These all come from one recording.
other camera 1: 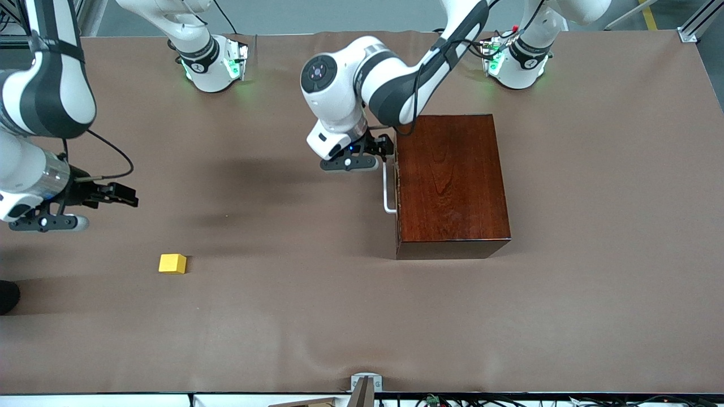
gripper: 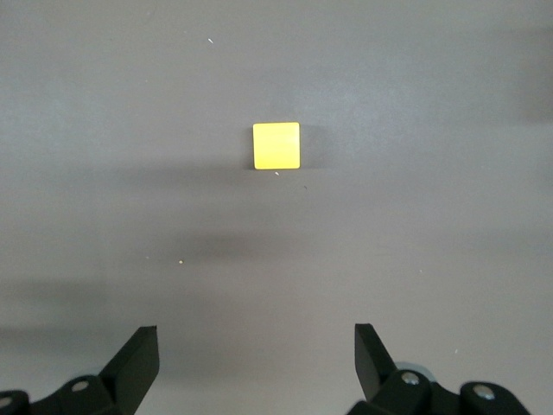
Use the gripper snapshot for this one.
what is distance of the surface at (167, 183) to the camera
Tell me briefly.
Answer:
Maybe 42.5cm.
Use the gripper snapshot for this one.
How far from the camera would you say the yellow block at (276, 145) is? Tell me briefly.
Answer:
Roughly 36.5cm.
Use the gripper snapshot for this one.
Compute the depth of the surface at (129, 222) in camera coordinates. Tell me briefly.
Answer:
43.7cm from the camera.
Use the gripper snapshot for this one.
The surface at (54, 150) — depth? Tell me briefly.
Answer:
42.2cm, roughly.
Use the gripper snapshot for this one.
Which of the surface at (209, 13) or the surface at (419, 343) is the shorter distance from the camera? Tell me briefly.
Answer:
The surface at (209, 13), it seems.
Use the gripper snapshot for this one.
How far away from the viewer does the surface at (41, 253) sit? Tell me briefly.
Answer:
Looks like 45.2cm.
